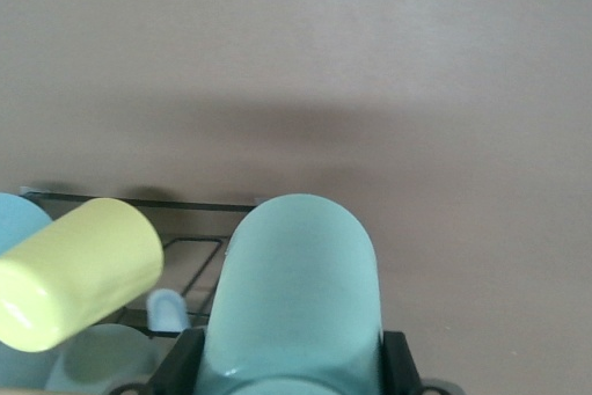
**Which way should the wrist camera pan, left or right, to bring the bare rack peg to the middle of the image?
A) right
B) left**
B)

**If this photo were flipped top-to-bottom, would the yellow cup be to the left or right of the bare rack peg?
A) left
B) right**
A)

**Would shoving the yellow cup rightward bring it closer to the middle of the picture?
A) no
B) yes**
B)

